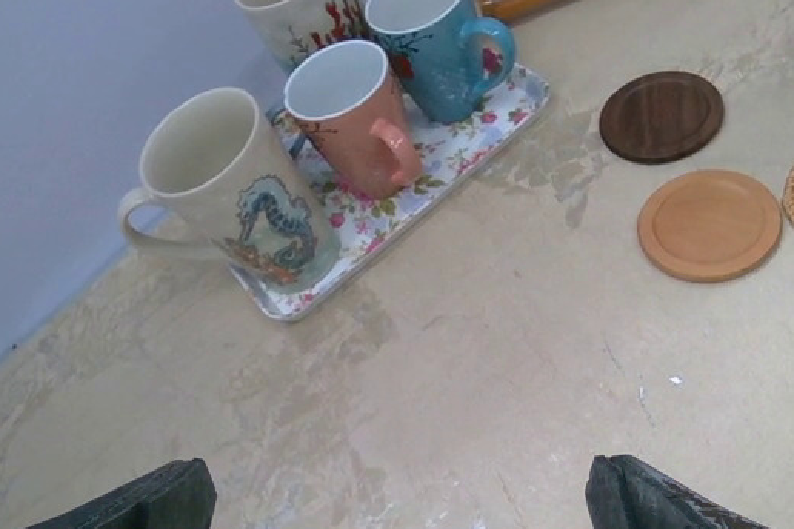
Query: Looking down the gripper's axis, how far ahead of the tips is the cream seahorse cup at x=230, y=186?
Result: about 28.4 cm
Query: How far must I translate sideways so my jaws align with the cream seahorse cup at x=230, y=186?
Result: 12.4 cm left
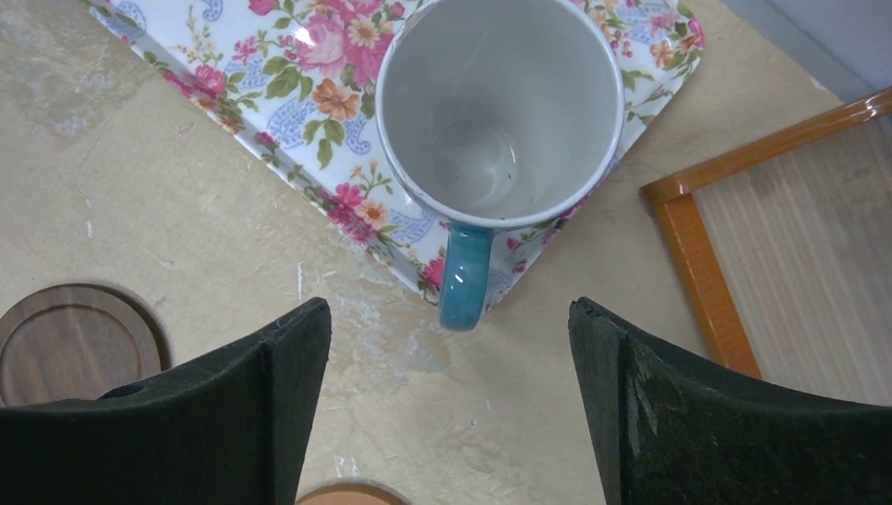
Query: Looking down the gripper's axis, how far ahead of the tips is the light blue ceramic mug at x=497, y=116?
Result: about 11.6 cm
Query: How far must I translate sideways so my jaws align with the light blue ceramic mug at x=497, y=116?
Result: 2.3 cm right
